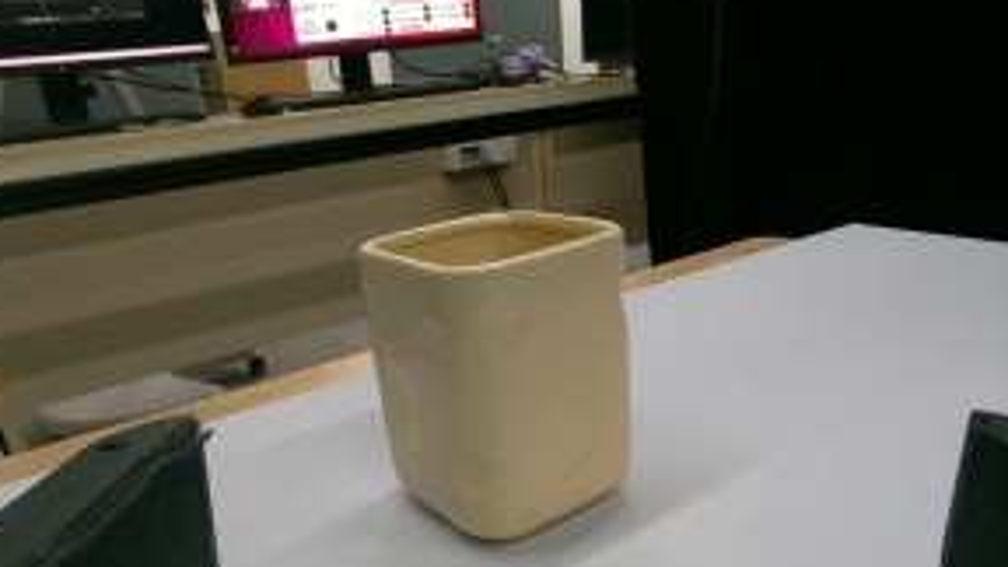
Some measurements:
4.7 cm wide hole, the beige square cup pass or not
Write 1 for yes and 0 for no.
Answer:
0
